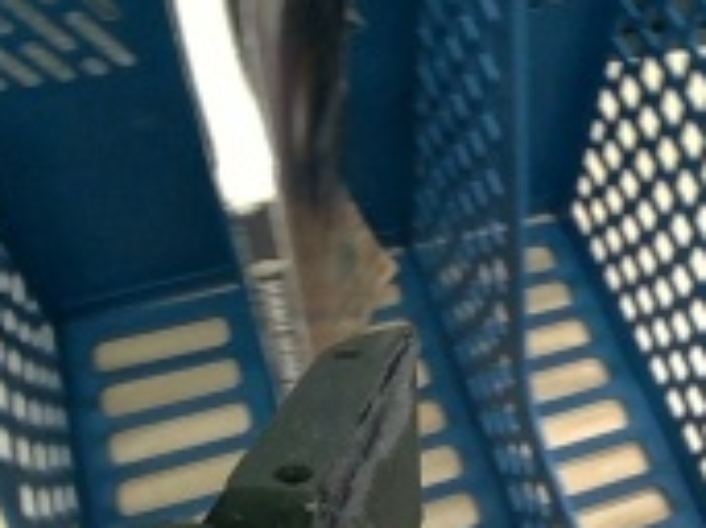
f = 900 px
Measured in 3D, the distance from the spot at pixel 485,348 to the spot at pixel 97,385 is 18cm.
The range from the camera to the spot at pixel 650,509 is 38cm.
Out of the spot at pixel 493,43 and the spot at pixel 196,179, the one further from the camera is the spot at pixel 196,179.
